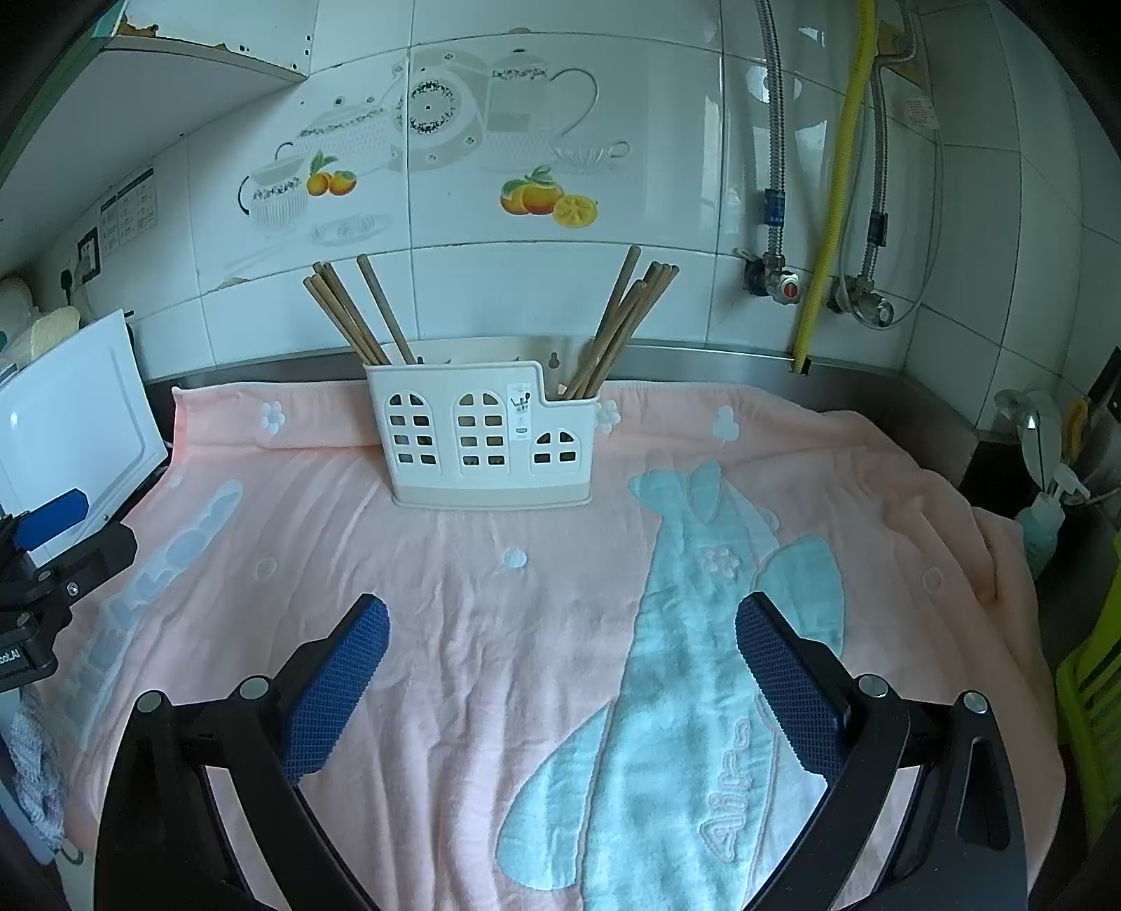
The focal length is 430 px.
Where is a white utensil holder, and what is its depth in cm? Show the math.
Location: (469, 434)
Endpoints: (381, 439), (593, 433)
Span in the image = sqrt((593 - 381)^2 + (439 - 433)^2) = 212 px
True span ≈ 18.7 cm
Distance = focal length * true span / span in the image = 430 * 18.7 / 212 = 37.9 cm
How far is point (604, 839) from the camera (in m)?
0.17
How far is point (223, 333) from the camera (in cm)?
43.4
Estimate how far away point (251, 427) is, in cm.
46.6
